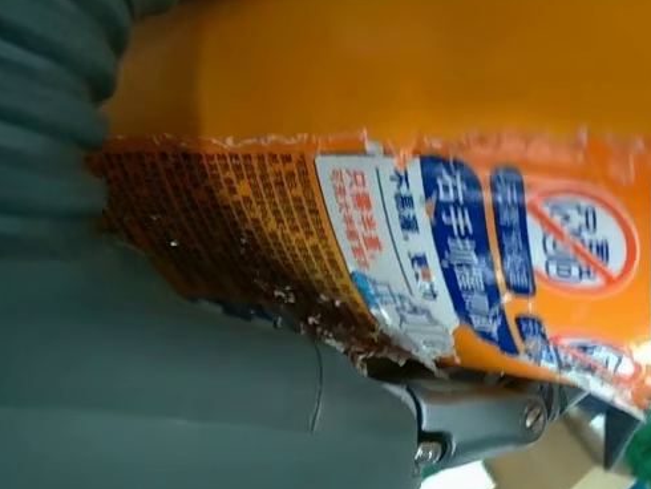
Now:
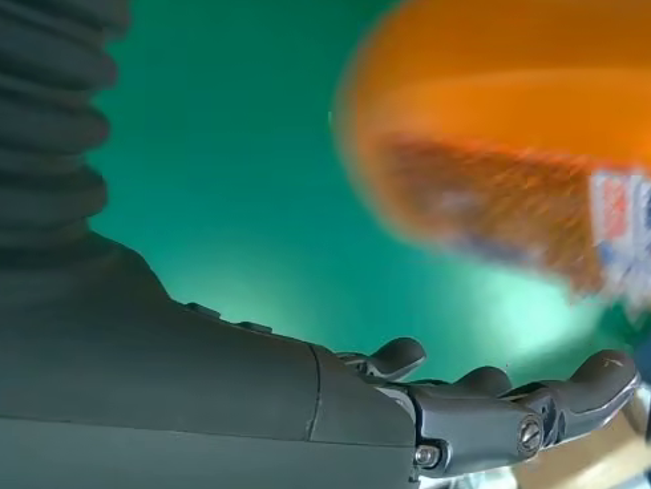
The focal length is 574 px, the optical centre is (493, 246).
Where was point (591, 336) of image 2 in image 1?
hidden
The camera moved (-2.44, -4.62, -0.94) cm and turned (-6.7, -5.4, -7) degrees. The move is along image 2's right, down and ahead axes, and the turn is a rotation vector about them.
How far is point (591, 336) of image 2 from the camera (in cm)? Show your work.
In image 1: hidden, so can't triangulate
Depth: about 81.5 cm
